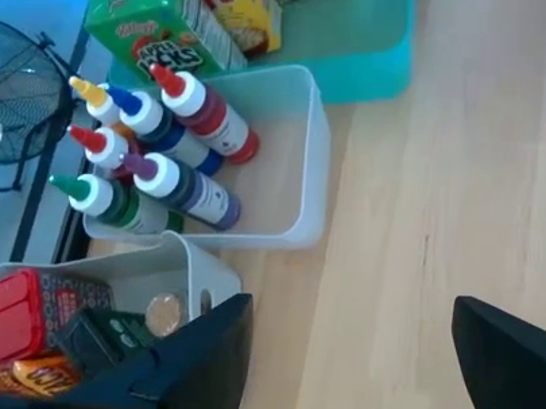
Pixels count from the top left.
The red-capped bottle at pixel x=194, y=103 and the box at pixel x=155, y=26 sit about 6.4 cm from each other.
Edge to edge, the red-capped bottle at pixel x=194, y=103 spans 3.2 cm.
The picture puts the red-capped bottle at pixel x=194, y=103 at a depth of 30.1 cm.
